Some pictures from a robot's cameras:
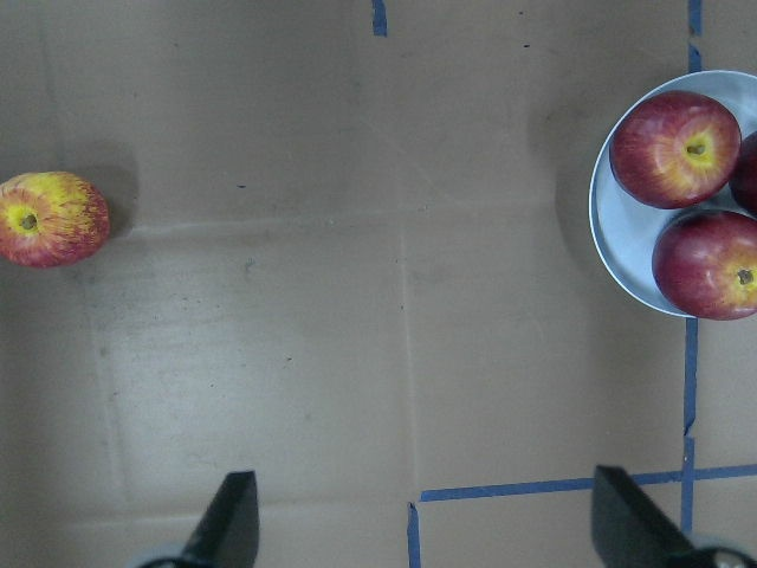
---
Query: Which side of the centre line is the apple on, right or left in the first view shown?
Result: Right
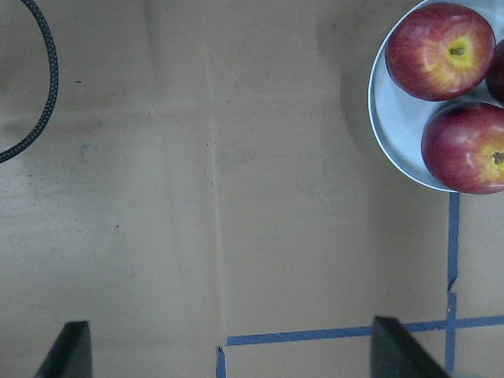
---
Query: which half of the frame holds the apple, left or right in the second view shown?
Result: Right
